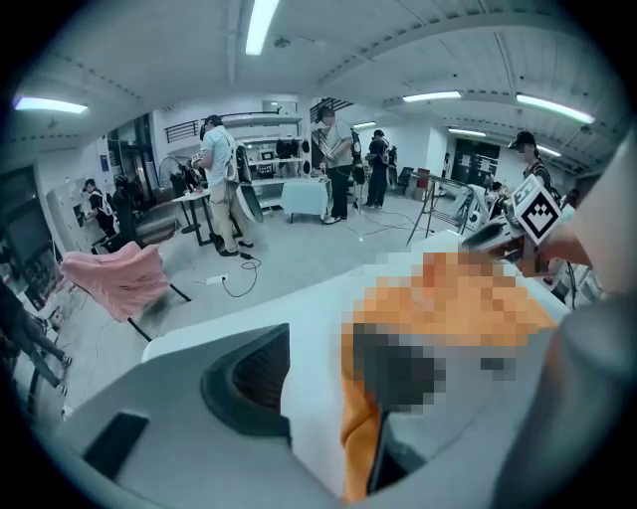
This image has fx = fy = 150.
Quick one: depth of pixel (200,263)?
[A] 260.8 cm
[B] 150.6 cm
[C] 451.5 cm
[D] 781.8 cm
B
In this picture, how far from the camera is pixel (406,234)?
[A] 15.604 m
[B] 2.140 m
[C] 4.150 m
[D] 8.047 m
B
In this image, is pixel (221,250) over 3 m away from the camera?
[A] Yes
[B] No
B
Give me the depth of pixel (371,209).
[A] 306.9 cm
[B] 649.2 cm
A
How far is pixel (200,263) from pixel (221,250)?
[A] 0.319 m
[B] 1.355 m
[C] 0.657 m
A
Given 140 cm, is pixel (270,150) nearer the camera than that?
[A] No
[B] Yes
A
